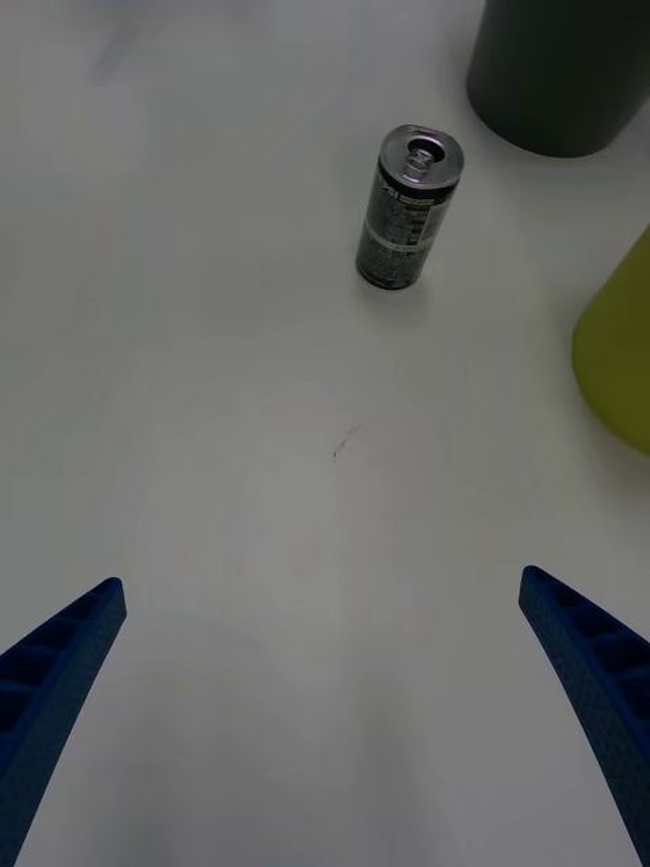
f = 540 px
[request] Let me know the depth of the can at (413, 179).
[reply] approximately 31.2 centimetres
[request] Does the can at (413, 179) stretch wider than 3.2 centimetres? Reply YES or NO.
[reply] YES
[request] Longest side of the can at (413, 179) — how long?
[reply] approximately 10.8 centimetres
